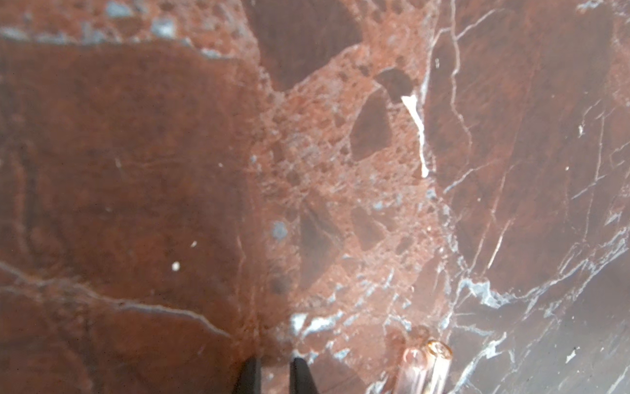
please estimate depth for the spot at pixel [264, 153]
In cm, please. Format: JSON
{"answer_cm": 7.7}
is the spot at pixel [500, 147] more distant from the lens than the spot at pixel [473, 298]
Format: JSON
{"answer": false}
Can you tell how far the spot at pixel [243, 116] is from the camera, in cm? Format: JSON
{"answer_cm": 7.2}
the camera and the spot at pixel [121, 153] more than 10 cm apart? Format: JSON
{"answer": false}
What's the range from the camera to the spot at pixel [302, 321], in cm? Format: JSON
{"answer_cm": 10.0}
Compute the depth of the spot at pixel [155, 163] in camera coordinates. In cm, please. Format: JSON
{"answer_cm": 6.5}
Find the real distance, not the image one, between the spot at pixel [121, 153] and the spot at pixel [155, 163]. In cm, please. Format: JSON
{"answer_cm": 0.7}
